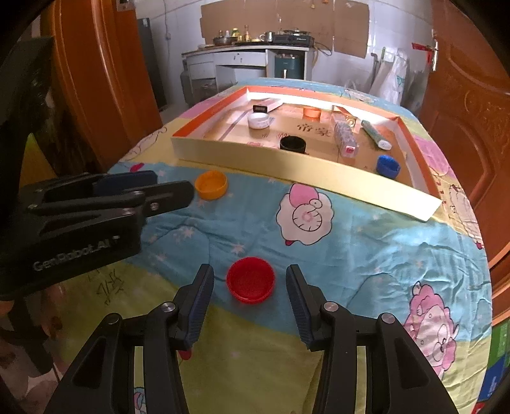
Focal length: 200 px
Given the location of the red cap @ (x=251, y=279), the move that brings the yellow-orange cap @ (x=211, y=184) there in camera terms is 4 cm right, 7 cm down and 5 cm back.
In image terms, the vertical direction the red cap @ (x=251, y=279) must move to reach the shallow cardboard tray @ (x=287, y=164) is up.
